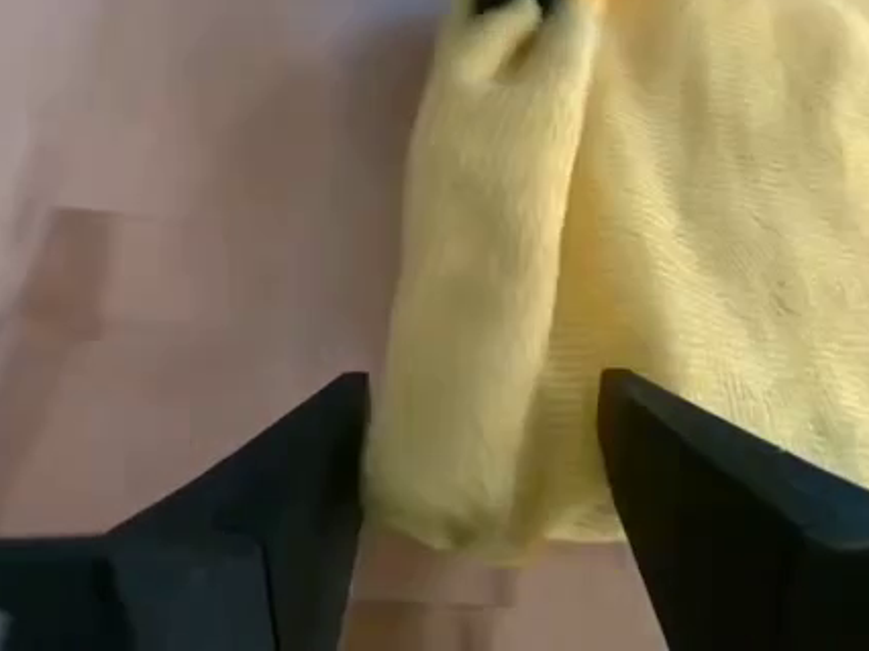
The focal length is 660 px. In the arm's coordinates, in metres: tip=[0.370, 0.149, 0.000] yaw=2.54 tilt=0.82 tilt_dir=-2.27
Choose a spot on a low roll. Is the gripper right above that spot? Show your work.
Low roll: pixel (478, 284)
Where the gripper would land: (485, 398)
Error right in the picture ≈ -0.003 m
Error up in the picture ≈ 0.015 m
Picture right, in the arm's axes = (cos(yaw), sin(yaw)) = (cos(2.54), sin(2.54)) = (-0.824, 0.566)
Picture up, in the arm's axes = (-sin(yaw), cos(yaw)) = (-0.566, -0.824)
Move = error right * picture right + error up * picture up = -0.003 * (-0.824, 0.566) + 0.015 * (-0.566, -0.824) = (-0.006, -0.014) m
New position = tip + move = (0.370, 0.149) + (-0.006, -0.014) = (0.364, 0.135) m
Distance to move = sqrt((-0.006)^2 + (-0.014)^2) = 0.015 m
Lined up (within 0.02 m)? 0.015 < 0.02, so yes
